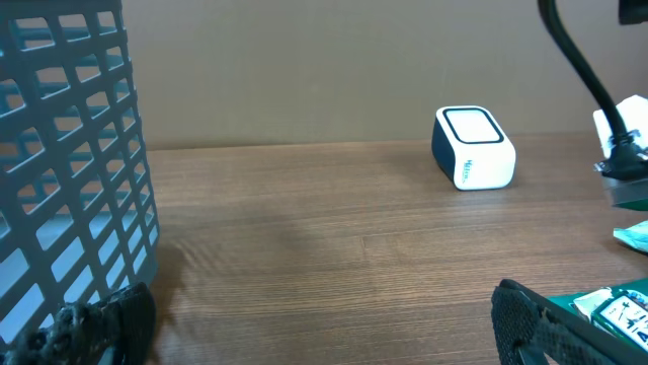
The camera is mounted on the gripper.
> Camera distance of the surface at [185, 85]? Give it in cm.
56.6 centimetres
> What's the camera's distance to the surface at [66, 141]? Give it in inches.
7.3 inches
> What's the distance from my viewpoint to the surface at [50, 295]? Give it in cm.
17.0 centimetres
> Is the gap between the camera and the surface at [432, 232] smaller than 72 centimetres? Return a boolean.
true
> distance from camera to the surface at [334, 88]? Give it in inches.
23.0 inches
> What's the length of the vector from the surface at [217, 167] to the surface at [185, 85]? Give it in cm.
15.8 centimetres
